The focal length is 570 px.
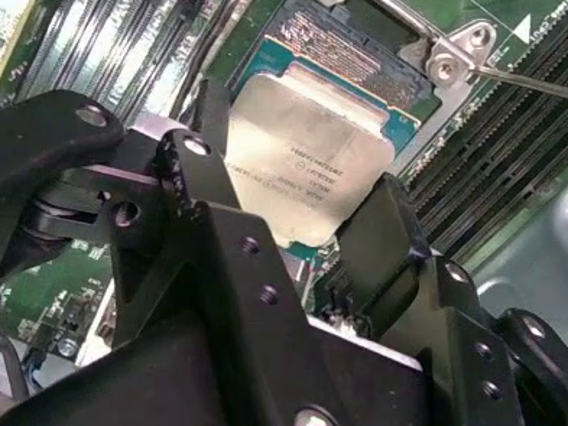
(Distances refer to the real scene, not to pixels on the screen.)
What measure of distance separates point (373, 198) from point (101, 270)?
0.11 metres

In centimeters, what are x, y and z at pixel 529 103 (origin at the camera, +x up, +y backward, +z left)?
(3.4, -17.8, -7.6)

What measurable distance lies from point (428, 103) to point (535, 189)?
52mm

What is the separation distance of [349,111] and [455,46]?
0.156ft

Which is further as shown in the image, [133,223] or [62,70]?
[62,70]

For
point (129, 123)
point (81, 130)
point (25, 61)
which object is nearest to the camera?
point (81, 130)

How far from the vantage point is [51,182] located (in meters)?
0.10

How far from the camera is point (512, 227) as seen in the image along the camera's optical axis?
206 millimetres

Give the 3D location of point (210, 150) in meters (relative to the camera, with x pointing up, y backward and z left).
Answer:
(0.012, -0.113, 0.015)

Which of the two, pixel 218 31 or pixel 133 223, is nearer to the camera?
pixel 133 223

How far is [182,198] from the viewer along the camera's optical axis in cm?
9.6

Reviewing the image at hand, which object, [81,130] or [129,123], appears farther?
[129,123]

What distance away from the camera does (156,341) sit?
7.2 cm

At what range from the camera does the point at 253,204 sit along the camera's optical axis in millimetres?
151

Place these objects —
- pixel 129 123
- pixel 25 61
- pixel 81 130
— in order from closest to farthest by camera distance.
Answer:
pixel 81 130, pixel 25 61, pixel 129 123

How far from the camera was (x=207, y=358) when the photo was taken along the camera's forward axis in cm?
7.3

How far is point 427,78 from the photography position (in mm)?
170

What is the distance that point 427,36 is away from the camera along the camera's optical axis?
160mm

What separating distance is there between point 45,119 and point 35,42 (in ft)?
0.21

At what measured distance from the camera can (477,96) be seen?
0.584 ft

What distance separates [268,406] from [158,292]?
0.04 metres

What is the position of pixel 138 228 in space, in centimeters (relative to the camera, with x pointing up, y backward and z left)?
(-0.3, -10.6, 2.7)

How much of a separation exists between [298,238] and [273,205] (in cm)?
1.3
